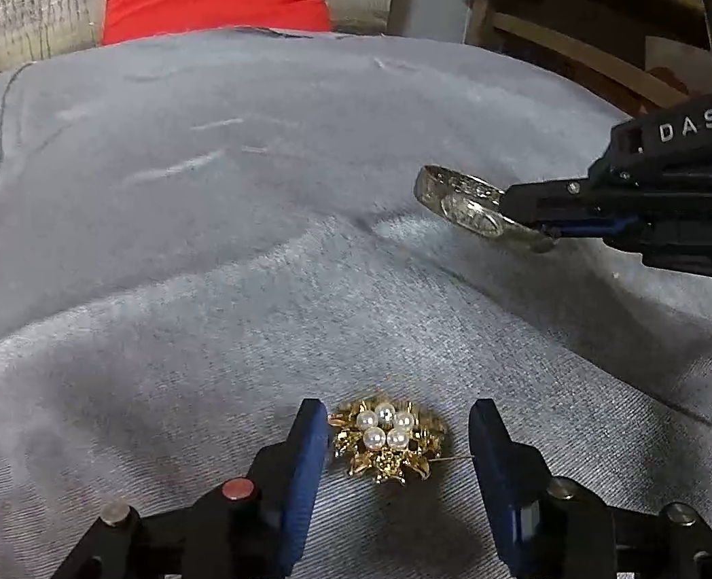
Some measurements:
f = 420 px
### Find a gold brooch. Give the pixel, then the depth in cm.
<388, 437>, 12.2 centimetres

